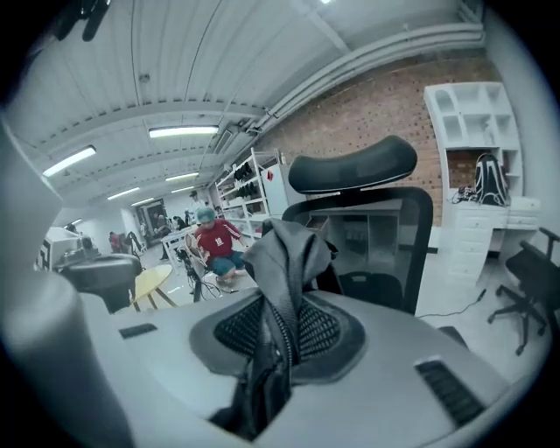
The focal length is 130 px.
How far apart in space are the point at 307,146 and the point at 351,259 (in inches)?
87.25

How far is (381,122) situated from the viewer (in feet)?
3.77

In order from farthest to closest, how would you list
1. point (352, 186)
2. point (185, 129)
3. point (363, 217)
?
1. point (185, 129)
2. point (363, 217)
3. point (352, 186)

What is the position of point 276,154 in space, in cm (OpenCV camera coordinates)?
(-7.1, -140.6, 257.2)

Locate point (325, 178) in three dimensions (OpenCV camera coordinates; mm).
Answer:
(129, -123, 351)

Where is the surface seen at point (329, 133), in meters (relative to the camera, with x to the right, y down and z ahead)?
(0.766, -1.351, 1.720)

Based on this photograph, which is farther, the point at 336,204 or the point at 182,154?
the point at 182,154

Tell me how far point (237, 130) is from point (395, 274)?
3343 millimetres

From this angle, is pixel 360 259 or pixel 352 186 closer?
pixel 352 186

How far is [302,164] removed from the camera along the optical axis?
1.187 feet

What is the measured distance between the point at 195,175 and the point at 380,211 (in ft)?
17.87

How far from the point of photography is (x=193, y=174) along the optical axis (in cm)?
407.5

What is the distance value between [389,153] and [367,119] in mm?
1761

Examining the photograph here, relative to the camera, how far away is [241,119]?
238.4 centimetres

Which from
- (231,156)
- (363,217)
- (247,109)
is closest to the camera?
(363,217)

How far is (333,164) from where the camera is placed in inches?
13.91

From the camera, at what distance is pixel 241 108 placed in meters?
1.94

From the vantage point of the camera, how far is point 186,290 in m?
1.72

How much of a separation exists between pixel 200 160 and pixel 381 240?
16.345 ft

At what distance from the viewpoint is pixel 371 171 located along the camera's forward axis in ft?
0.98

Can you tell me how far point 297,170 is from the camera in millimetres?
358

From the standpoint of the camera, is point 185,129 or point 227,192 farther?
point 227,192

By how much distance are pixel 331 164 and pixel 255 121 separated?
2.84 m
